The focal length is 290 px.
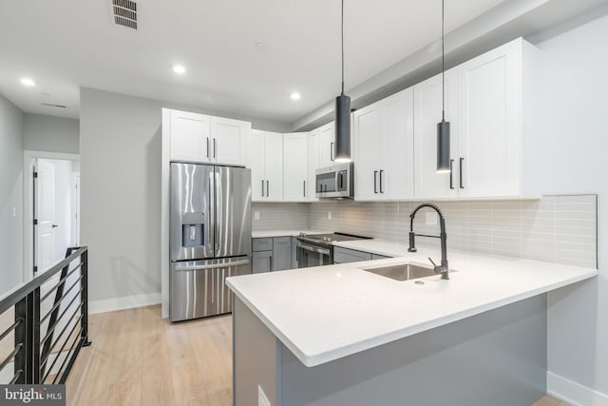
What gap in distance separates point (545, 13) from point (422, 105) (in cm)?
90

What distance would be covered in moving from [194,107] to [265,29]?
2.08 m

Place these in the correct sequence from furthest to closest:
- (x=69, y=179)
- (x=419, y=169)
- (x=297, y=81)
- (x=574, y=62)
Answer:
(x=69, y=179) > (x=297, y=81) > (x=419, y=169) > (x=574, y=62)

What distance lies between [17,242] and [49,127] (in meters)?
1.75

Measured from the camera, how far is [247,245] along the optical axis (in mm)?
3506

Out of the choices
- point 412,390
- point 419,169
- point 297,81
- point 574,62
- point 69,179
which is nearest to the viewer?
point 412,390

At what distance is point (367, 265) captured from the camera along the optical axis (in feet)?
6.19

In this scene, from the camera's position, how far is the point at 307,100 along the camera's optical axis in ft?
12.2

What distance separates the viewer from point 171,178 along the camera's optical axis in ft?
10.1

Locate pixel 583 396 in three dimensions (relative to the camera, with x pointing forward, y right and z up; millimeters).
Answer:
(1826, 1772, -1227)

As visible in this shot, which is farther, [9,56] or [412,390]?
[9,56]

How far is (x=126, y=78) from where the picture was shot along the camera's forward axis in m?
3.07

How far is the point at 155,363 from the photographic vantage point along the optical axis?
2.30 metres

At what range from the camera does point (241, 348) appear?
4.72ft

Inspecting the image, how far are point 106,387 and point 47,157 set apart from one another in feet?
13.1

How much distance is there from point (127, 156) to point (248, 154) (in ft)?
4.84

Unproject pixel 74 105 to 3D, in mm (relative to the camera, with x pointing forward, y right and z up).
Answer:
(3918, -3118, 1330)

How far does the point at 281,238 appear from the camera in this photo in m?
3.85

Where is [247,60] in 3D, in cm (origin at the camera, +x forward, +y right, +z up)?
(269, -53, 133)

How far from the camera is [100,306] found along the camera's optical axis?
3.40 metres

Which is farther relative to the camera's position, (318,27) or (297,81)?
(297,81)

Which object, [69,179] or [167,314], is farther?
[69,179]

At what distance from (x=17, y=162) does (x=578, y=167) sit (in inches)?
242
